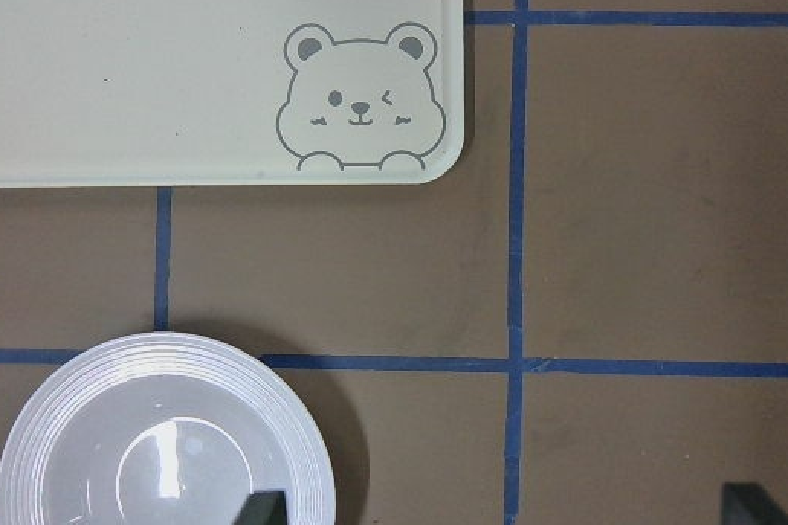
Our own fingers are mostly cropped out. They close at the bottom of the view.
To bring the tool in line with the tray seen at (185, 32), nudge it left.
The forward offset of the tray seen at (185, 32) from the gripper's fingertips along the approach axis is 35.2 centimetres.
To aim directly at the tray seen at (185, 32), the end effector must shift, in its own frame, up.
